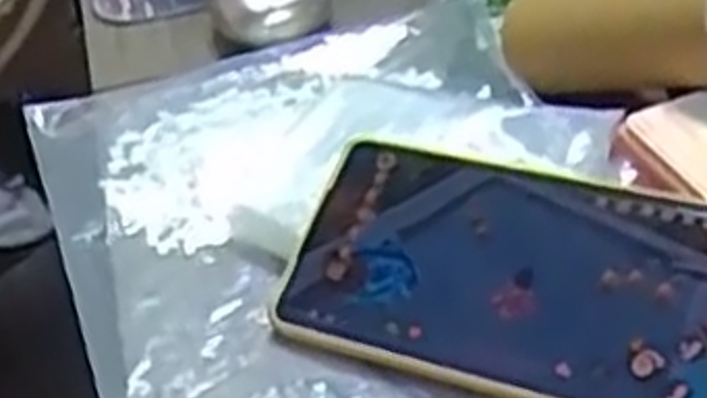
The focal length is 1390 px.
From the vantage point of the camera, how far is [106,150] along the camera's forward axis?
0.55m

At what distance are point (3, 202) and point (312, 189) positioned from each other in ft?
4.22

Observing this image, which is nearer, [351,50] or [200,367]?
[200,367]

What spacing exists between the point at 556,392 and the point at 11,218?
1.37 metres

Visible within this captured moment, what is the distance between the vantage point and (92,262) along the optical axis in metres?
0.50

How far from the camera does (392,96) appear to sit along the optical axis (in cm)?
51.2

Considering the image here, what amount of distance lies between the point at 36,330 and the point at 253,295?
0.85 metres

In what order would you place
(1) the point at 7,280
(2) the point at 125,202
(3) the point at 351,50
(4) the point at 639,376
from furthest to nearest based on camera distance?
(1) the point at 7,280 > (3) the point at 351,50 > (2) the point at 125,202 > (4) the point at 639,376

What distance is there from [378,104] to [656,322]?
0.15m

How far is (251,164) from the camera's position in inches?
20.43

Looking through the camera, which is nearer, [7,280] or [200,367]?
[200,367]

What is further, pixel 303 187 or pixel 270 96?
pixel 270 96

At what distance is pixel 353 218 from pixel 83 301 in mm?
100

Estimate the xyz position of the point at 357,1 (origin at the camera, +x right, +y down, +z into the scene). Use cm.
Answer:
(0.2, -9.0, 62.5)

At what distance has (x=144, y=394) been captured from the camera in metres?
0.44

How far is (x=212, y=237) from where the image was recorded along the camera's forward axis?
508 mm

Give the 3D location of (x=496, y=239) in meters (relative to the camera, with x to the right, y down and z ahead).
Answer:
(0.046, 0.013, 0.440)

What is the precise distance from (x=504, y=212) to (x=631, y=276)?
4.9cm

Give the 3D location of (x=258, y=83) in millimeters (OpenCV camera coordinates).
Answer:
(-39, -48, 573)

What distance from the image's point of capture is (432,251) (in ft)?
1.47

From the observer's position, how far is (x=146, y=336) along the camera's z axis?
46.7cm

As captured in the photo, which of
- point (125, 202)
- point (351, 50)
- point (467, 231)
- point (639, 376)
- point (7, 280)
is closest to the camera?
point (639, 376)

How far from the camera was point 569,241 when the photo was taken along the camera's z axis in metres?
0.43
